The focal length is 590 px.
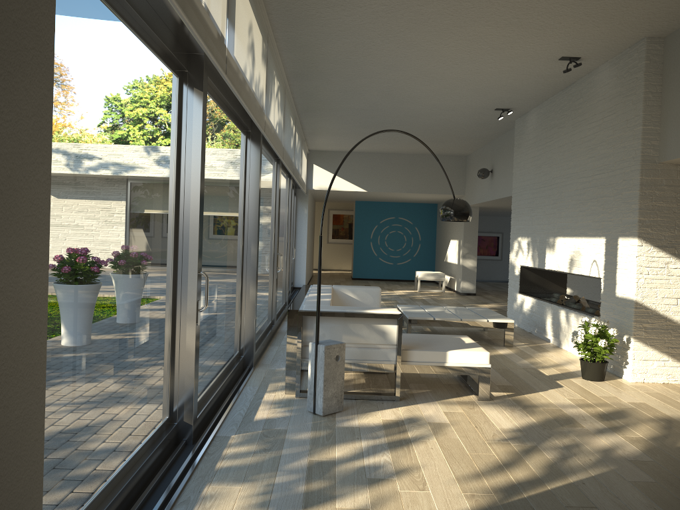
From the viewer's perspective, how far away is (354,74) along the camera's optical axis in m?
6.71

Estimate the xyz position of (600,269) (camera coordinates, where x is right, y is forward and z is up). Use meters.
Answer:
(2.60, 5.87, -0.22)

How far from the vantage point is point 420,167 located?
42.3 feet

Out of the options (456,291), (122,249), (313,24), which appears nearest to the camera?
(122,249)

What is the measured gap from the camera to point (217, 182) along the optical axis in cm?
402

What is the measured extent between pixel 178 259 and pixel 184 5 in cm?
143

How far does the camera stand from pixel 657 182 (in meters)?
5.20

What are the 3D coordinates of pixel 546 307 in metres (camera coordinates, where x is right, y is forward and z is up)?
(2.57, 7.34, -0.74)

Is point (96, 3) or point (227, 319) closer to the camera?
point (96, 3)

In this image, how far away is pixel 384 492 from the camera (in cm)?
279

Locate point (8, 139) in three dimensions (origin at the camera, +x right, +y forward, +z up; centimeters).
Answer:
(-68, 121, 22)

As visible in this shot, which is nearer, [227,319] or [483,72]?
[227,319]

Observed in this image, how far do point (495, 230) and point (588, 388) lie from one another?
12.9 metres

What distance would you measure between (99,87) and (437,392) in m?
3.43

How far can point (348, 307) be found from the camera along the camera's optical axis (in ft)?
15.0

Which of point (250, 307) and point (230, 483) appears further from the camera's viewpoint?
point (250, 307)

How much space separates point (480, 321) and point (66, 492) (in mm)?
5375

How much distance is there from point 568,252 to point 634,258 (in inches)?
58.4

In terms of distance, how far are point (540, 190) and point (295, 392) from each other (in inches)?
188

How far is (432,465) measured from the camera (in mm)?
3148

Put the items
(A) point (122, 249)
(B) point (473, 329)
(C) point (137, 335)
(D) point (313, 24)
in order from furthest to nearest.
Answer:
1. (B) point (473, 329)
2. (D) point (313, 24)
3. (C) point (137, 335)
4. (A) point (122, 249)

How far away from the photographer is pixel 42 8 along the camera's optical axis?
133 centimetres

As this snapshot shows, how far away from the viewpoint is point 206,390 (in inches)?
153
